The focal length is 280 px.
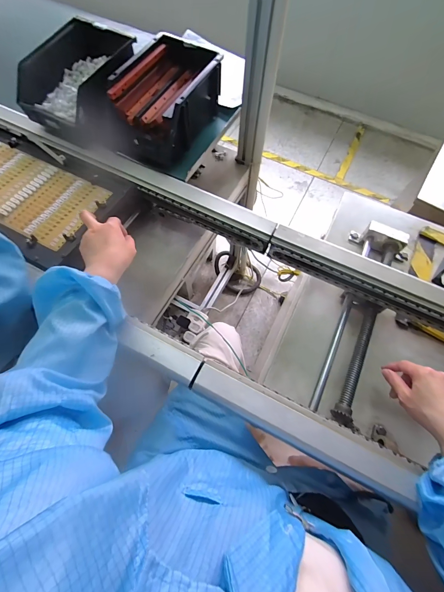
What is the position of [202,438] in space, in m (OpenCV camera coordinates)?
(-0.036, 0.271, 0.538)

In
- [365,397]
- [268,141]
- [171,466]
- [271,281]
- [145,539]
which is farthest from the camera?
[268,141]

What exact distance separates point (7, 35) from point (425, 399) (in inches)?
54.49

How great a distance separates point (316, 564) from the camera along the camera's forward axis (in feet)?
0.81

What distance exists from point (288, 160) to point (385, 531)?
1.74 metres

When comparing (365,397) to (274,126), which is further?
(274,126)

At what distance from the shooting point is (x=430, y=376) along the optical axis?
37.7 centimetres

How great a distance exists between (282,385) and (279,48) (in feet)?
2.05

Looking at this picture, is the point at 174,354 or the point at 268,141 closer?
the point at 174,354

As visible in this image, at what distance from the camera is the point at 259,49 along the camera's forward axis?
1.680ft

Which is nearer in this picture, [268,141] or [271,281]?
[271,281]

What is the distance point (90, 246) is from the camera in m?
0.44

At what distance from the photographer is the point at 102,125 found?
55.4 cm

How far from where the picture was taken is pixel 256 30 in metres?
0.49

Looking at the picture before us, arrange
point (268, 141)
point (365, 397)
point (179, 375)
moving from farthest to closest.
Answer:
point (268, 141) > point (365, 397) > point (179, 375)

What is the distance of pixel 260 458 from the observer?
52.4cm

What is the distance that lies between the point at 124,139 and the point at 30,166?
204 mm

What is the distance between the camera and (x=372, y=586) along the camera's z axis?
0.23 meters

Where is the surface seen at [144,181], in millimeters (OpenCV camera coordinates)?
(-155, -231, 557)

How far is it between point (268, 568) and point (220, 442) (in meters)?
0.33

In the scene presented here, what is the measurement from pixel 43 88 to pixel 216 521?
31.96 inches

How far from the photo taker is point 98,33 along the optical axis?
0.61 m

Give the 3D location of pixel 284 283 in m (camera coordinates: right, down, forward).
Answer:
(0.287, -0.057, 1.272)
